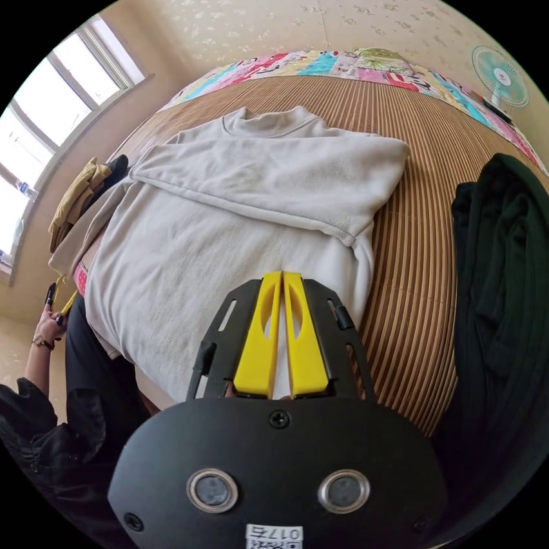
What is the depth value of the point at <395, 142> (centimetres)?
18.1 cm

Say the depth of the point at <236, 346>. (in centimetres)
7.2 cm

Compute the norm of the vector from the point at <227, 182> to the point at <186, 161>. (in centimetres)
15.5 cm

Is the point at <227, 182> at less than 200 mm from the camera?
no

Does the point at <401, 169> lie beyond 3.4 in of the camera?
yes

